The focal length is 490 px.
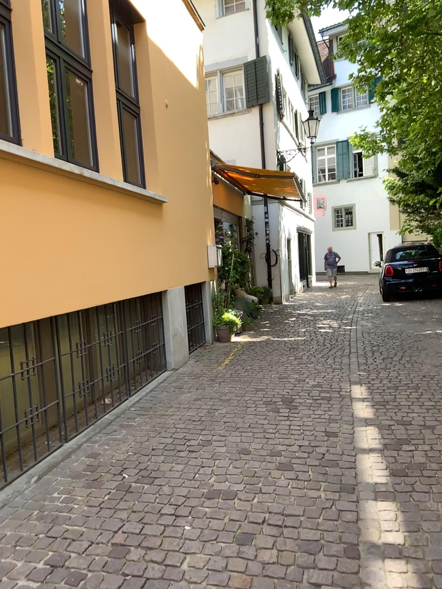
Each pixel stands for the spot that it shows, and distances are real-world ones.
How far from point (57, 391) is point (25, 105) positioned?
6.59 feet

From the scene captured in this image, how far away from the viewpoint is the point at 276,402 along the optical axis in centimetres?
444

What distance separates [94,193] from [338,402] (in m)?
2.78

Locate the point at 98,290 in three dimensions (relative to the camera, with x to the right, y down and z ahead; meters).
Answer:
(-1.02, -0.02, 4.07)

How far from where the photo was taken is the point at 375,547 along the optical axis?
2.28 metres

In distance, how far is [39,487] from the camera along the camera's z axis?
2.95 m

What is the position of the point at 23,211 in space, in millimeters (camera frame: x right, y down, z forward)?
(-1255, -512, 3094)

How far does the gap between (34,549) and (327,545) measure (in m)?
1.39

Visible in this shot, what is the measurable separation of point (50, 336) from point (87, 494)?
115 centimetres

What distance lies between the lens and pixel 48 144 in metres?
3.44

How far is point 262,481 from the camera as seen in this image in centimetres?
295

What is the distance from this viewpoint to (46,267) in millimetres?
3297

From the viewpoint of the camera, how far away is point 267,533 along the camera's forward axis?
2408mm

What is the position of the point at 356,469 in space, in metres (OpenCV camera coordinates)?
(0.84, 1.10, 3.05)

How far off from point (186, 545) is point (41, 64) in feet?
10.3

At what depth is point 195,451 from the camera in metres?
3.43

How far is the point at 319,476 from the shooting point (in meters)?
2.99

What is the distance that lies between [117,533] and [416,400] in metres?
2.88
